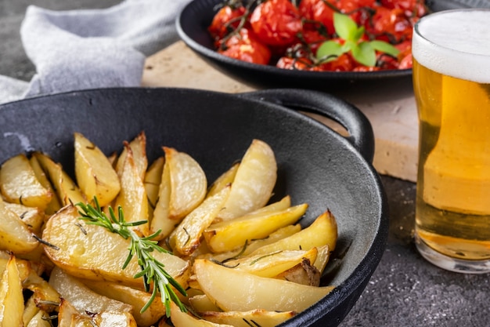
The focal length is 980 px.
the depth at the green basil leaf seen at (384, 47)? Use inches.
roughly 27.4in
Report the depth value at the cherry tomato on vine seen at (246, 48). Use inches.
roughly 28.6in
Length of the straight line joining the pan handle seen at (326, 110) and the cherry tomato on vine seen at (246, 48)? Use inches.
roughly 5.6in
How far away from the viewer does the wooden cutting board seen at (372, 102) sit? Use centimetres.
roughly 68.8cm
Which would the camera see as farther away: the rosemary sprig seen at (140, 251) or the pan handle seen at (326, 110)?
the pan handle
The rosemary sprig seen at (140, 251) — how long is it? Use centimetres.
roughly 7.2cm
